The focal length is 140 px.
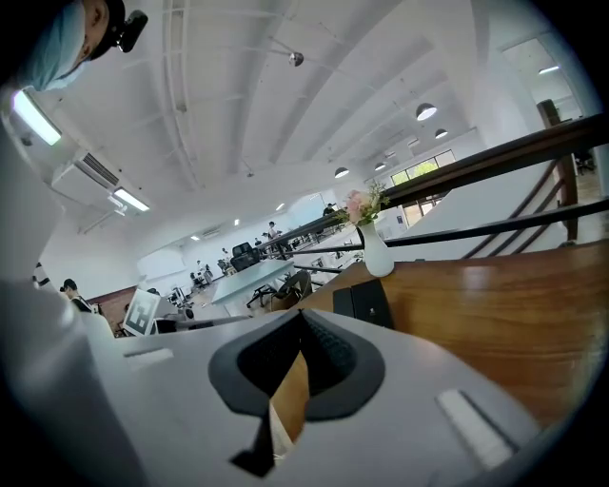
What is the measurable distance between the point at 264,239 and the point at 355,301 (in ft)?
19.245

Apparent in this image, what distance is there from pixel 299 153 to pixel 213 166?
9.967 feet

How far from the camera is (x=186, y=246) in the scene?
5441mm

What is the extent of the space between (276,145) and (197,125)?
2492 millimetres

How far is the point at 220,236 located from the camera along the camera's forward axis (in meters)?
5.853

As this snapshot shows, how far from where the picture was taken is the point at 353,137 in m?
4.658

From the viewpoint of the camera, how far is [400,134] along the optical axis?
4.366 m

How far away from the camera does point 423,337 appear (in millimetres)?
242

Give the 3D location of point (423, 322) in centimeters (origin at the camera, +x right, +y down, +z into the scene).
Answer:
(31.1, 20.9, 27.8)

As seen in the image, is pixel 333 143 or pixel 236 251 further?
pixel 333 143

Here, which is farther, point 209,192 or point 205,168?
point 209,192

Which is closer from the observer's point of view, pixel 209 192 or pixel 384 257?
pixel 384 257

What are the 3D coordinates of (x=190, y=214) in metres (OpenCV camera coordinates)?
(-3.918, -0.954, 4.246)

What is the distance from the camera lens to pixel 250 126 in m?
3.002

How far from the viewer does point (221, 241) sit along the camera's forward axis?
5.879 metres

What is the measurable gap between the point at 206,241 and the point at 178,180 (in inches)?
116.95

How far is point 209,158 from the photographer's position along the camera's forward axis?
337.8cm

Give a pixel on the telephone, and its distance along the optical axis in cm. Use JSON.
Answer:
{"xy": [366, 302], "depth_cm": 33.5}
